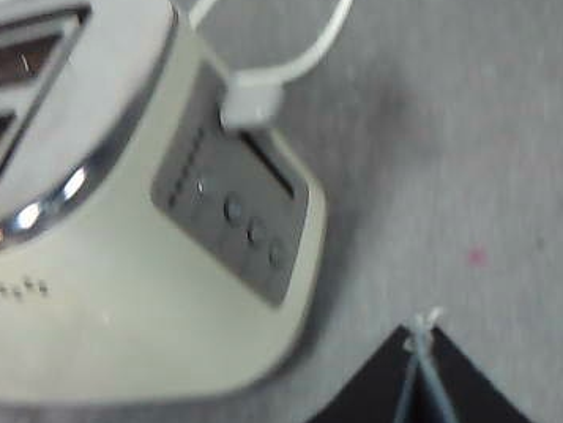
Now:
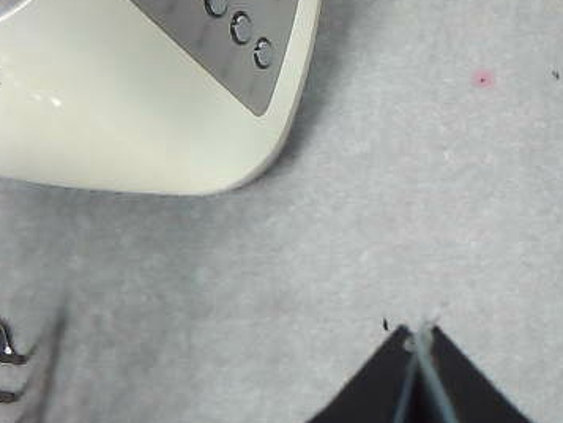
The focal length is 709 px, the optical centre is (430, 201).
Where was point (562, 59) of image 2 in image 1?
[543, 230]
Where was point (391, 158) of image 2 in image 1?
hidden
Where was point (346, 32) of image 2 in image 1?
[352, 236]
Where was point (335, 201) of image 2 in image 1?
hidden
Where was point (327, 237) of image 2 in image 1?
hidden
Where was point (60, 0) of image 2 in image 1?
[103, 213]
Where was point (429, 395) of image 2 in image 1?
on the gripper
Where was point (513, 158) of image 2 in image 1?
[512, 323]
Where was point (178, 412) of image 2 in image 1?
out of view
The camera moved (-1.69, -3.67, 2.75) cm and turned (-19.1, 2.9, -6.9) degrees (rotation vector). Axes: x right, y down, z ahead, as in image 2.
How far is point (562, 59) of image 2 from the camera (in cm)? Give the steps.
Same point in image 1: (543, 230)
Lens distortion: small
Corrected for the turn = (543, 230) rotated by (19.1, -2.9, 6.9) degrees = (520, 1)
Disparity in y = 1 − 59 = -58 px
Pixels from centre = 1 − 201 = -200 px
Depth = (focal length × move down − pixels from centre × move ahead) ÷ disparity = (709 × (-3.67) − (-200) × 2.75) ÷ (-58) = (-2602.03 − (-550)) ÷ (-58) = -2052.03 ÷ (-58) = 35.4 cm
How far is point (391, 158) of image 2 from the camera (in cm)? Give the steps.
Same point in image 1: hidden, so can't triangulate
Estimated depth ≈ 36.1 cm
